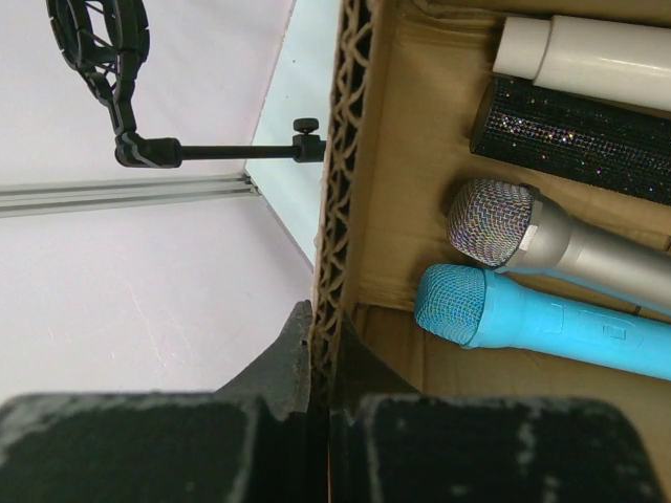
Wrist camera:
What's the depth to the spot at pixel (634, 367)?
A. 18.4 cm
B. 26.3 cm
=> B. 26.3 cm
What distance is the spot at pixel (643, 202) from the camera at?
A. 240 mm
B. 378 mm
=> A. 240 mm
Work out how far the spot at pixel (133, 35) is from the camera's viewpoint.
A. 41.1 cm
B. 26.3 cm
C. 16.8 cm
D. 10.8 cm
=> B. 26.3 cm
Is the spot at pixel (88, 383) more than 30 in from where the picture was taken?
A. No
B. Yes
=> A. No
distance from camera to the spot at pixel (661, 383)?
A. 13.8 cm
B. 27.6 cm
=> B. 27.6 cm
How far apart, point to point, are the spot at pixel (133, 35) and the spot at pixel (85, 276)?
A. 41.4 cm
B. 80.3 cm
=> A. 41.4 cm
